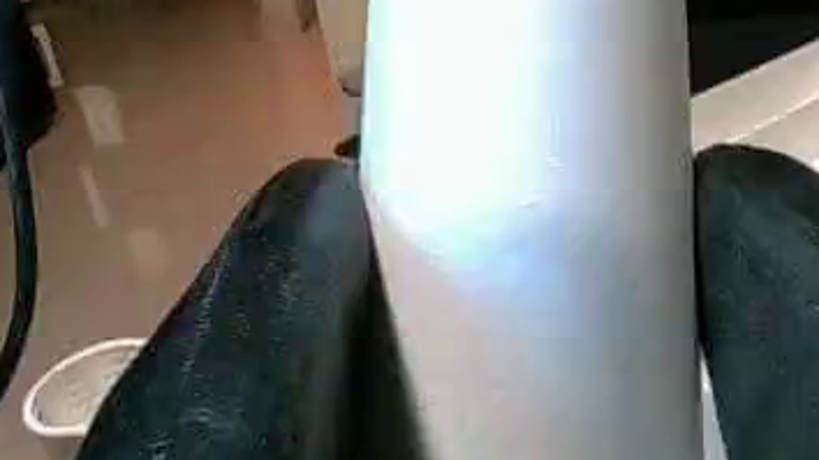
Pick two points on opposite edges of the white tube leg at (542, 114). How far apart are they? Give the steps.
True span: about 3.6 cm
Endpoints: (367, 120), (686, 110)
Apparent span = sqrt((686 - 367)^2 + (120 - 110)^2) = 319 px
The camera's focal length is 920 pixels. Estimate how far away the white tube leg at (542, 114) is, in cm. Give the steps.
Depth = focal length * true span / apparent span = 920 * 3.6 / 319 = 10.4 cm
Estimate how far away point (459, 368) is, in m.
0.094
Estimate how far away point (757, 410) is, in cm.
8.9
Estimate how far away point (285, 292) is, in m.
0.082
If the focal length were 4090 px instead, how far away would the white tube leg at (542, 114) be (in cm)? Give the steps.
Depth = focal length * true span / apparent span = 4090 * 3.6 / 319 = 46.2 cm
